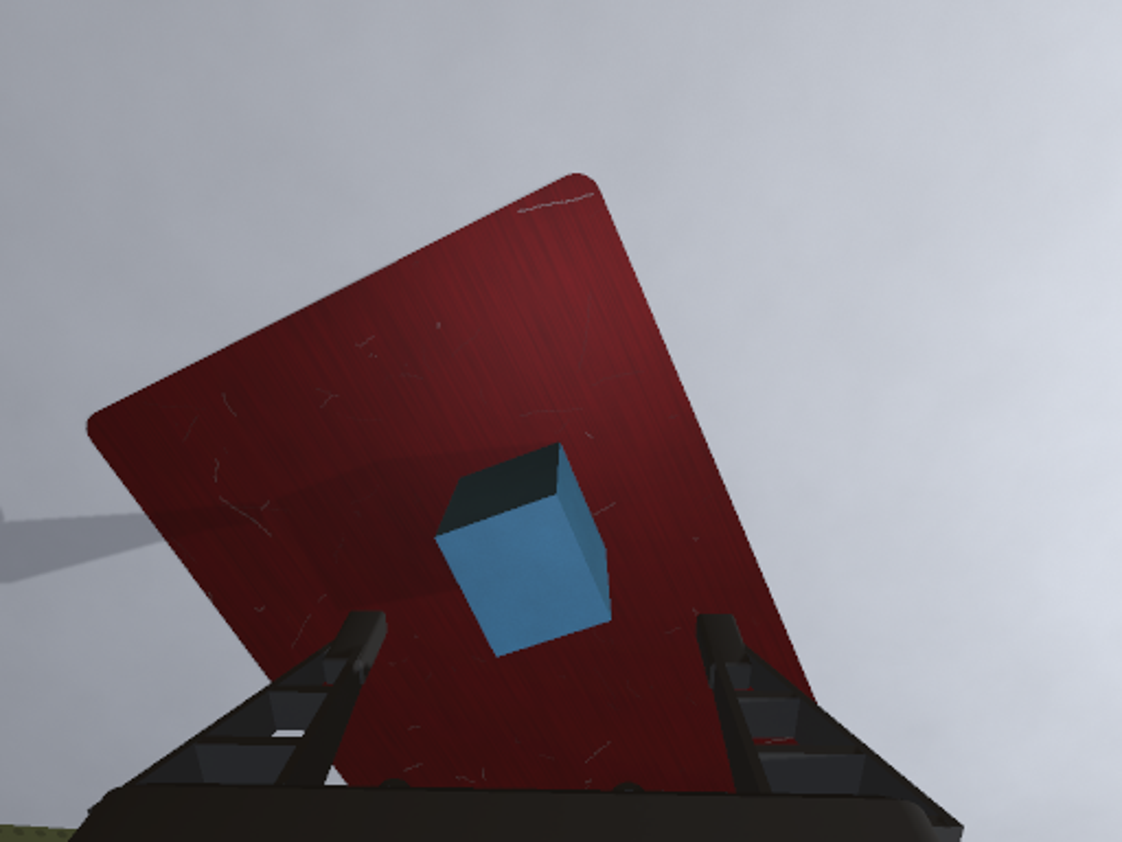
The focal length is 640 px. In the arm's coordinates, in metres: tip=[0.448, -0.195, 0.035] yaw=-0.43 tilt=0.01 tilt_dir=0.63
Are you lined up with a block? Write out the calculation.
Block: pixel (527, 551)
Where the gripper would land: (548, 518)
Error right in the picture ≈ -0.008 m
Error up in the picture ≈ -0.012 m
Picture right, in the arm's axes = (cos(yaw), sin(yaw)) = (cos(-0.43), sin(-0.43)) = (0.909, -0.417)
Picture up, in the arm's axes = (-sin(yaw), cos(yaw)) = (0.417, 0.909)
Move = error right × picture right + error up × picture up = -0.008 × (0.909, -0.417) + (-0.012) × (0.417, 0.909) = (-0.012, -0.008) m
Goal = tip + move = (0.448, -0.195) + (-0.012, -0.008) = (0.436, -0.203) m
Length of the move = √((-0.012)² + (-0.008)²) = 0.014 m
Lined up (within 0.02 m)? 0.014 < 0.02, so yes
